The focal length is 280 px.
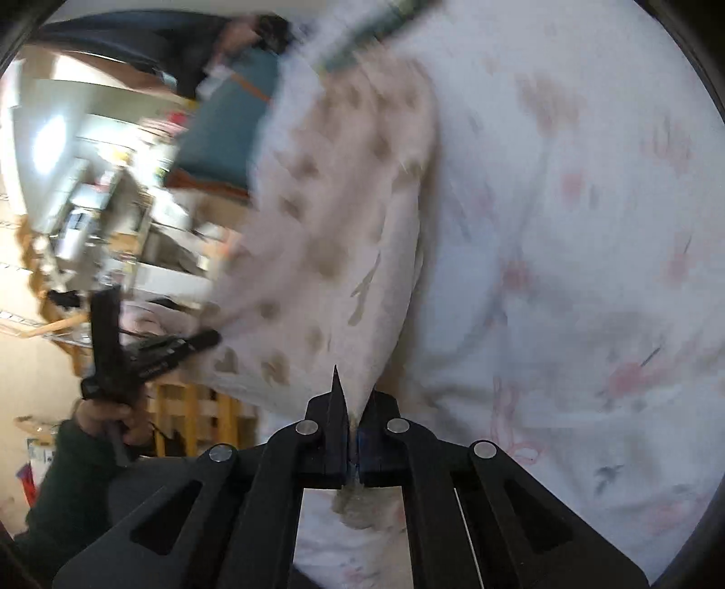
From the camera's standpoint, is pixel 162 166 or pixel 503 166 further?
pixel 162 166

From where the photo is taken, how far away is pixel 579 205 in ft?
0.407

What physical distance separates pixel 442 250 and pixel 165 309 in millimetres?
1440

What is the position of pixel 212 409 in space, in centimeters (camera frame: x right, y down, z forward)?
(-82.3, 63.0, 139.3)

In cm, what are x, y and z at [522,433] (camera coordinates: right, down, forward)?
(9.9, 7.8, 12.9)

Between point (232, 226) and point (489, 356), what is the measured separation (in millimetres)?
975

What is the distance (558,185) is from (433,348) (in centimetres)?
14.2

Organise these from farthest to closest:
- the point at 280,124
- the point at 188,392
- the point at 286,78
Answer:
the point at 188,392 > the point at 286,78 > the point at 280,124

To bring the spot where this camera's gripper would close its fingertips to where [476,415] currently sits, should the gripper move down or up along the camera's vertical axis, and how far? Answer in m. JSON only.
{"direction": "down", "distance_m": 0.035}

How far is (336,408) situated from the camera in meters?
0.095

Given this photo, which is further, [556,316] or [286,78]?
[286,78]

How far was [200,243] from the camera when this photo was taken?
2.360 m

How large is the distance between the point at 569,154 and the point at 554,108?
4.9 cm

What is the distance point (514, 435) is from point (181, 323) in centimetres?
150.6

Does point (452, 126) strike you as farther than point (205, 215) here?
No

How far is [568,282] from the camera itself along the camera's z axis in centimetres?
12.7

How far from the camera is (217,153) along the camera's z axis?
1.525 ft

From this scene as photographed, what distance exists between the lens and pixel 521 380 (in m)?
0.138

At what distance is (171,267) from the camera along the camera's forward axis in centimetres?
217.4

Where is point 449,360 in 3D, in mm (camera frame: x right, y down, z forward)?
(62, 38, 171)

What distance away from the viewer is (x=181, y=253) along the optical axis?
2281mm

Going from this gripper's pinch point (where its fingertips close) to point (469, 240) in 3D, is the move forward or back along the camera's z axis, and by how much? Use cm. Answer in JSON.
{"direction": "forward", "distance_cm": 5.0}

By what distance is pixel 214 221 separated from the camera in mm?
862

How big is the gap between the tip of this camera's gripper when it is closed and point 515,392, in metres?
0.097

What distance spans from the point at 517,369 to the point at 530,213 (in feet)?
0.329

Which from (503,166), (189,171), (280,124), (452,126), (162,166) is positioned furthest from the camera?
(162,166)

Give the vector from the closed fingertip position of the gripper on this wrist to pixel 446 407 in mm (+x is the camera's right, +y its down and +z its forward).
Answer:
(59, 33, 37)
